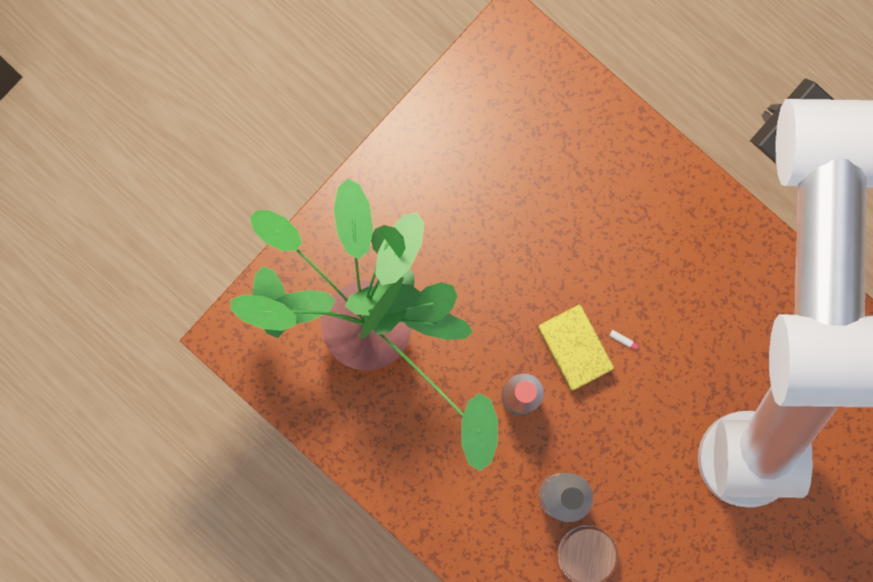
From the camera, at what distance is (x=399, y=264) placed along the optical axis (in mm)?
1887

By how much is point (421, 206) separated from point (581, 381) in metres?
0.353

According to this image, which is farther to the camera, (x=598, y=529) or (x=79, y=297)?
(x=79, y=297)

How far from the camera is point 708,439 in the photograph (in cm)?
221.7

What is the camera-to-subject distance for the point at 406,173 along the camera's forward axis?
229.4cm

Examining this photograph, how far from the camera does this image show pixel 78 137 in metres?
2.922

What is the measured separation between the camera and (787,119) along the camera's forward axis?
1841 millimetres

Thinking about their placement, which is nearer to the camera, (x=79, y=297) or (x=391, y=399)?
(x=391, y=399)

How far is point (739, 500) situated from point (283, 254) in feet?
2.490

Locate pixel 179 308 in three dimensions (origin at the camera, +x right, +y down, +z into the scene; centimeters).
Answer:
(-48.5, 3.3, 288.6)

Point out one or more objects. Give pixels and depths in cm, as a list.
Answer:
- bottle (522, 394): 211.4 cm
- can (587, 555): 219.8 cm

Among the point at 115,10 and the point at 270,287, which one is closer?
the point at 270,287

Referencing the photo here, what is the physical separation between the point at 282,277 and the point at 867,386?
906 millimetres

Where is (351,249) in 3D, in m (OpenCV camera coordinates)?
(-0.106, -0.051, 1.903)

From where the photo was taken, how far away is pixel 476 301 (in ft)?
7.457

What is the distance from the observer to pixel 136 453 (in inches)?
112.43

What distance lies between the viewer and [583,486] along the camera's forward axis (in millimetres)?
2099

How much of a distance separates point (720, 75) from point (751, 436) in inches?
43.87
